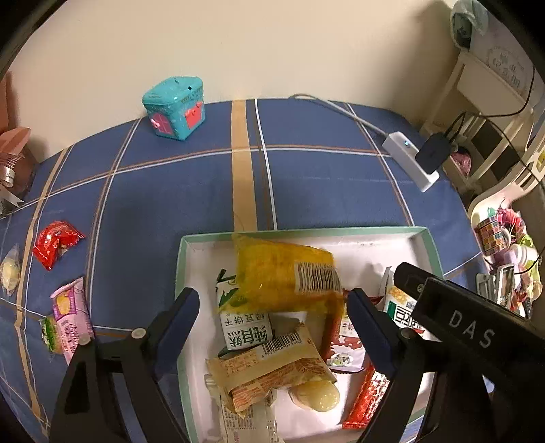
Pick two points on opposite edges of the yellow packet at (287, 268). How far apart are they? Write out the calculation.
True size ≈ 5.2 cm
Opposite edges: (280, 311), (292, 243)
Size in pixels = √((292 - 280)² + (311 - 243)²) = 69 px
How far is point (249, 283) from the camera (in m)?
0.136
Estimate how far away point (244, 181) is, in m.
0.248
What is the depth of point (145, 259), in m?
0.198
